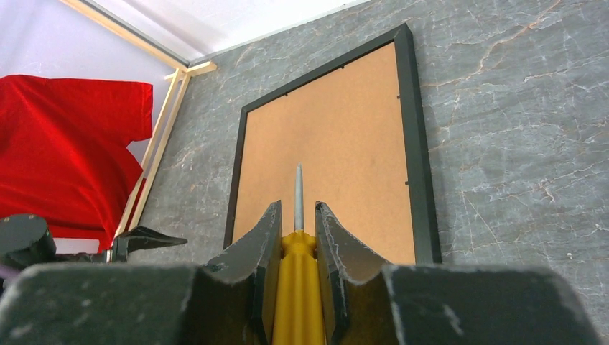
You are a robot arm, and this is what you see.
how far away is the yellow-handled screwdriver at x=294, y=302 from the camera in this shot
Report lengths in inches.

Approximately 3.7 inches.

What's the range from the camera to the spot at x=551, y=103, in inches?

Approximately 11.9 inches.

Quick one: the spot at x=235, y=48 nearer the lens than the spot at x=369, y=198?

No.

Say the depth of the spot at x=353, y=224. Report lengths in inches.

Approximately 15.0 inches.

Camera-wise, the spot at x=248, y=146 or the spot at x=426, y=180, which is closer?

The spot at x=426, y=180.

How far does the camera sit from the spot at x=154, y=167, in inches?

Approximately 33.2 inches.

